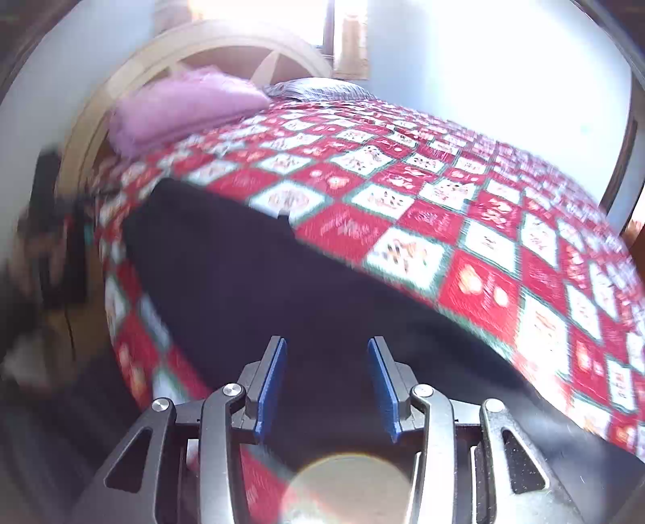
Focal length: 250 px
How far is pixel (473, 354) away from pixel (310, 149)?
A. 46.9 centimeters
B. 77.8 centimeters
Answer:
A
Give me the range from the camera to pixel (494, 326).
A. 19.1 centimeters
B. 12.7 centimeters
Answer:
A
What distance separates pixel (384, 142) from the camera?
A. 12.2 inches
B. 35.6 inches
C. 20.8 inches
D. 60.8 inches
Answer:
C
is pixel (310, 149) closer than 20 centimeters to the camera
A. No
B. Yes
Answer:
A
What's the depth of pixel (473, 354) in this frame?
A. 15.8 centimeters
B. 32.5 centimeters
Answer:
A
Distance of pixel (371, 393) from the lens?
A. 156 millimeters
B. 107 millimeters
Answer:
A
